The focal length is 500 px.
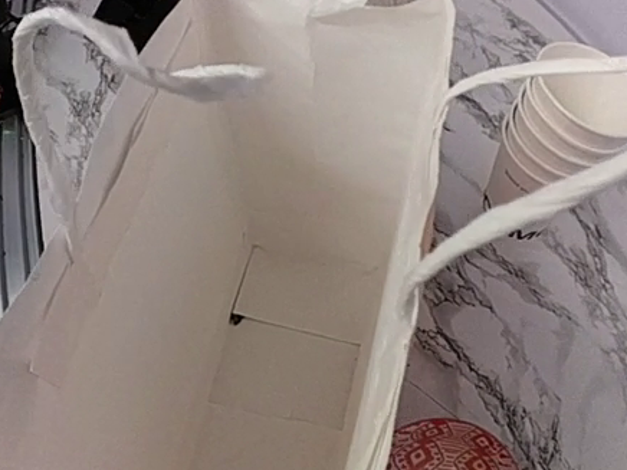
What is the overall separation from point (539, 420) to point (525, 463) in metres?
0.04

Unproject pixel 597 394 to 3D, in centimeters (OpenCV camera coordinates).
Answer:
(24.4, 13.2, 36.1)

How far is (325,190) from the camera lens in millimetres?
309

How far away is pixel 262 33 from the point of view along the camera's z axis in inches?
8.67

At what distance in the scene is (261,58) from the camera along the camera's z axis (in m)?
0.23

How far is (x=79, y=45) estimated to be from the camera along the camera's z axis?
0.59 meters

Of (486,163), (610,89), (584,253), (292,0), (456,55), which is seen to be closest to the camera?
(292,0)

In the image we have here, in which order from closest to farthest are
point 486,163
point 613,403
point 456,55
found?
point 613,403 → point 486,163 → point 456,55

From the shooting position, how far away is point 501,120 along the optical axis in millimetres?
508

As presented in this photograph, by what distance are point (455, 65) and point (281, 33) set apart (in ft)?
1.29

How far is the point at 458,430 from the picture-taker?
30.2 cm

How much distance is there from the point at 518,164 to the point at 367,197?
0.414 feet

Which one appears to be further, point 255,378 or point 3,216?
point 3,216

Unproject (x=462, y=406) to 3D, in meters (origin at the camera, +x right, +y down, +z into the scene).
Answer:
(0.117, 0.133, 0.361)

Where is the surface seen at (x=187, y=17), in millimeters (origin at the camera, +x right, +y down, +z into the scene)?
(-57, -99, 207)

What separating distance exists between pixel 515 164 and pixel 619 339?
0.20 meters

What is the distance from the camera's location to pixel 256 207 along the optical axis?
1.139 ft

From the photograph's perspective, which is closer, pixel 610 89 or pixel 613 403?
pixel 610 89

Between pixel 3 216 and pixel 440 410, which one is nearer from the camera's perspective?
pixel 440 410

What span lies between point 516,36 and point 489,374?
17.64 inches

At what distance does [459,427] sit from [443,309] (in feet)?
0.39

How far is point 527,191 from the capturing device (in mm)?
353

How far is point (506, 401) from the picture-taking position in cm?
36.1
